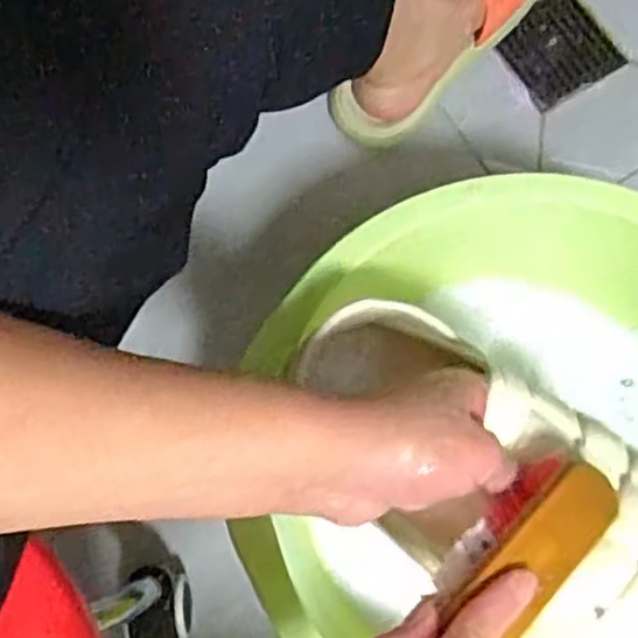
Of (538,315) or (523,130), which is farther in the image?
(523,130)

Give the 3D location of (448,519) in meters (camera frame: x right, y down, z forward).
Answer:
(0.064, 0.100, 0.410)

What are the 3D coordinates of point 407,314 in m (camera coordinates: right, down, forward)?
(0.050, -0.003, 0.462)

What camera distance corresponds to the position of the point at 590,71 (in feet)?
2.516

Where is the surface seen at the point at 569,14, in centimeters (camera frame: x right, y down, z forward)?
(23.9, -29.0, 77.9)

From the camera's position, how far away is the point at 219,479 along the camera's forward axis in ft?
1.096

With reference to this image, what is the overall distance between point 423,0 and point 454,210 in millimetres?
196

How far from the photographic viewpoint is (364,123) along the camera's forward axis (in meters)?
0.702

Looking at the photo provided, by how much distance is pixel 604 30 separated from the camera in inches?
30.58

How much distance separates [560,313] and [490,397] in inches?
10.44

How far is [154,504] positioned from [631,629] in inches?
8.85

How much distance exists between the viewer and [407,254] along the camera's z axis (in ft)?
1.810

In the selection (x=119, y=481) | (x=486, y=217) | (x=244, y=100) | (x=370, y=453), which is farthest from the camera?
(x=486, y=217)

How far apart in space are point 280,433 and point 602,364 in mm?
384

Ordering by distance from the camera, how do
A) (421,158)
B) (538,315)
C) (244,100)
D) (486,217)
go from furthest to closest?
(421,158), (538,315), (486,217), (244,100)

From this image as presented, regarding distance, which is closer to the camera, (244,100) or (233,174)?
(244,100)

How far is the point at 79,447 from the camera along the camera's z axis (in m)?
0.303

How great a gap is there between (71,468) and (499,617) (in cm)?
18.2

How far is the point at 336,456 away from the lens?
1.150ft

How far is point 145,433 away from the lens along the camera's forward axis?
0.318m

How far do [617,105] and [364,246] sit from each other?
35.7 centimetres

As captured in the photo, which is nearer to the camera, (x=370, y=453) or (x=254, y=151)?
(x=370, y=453)

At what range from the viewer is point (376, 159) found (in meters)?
0.728
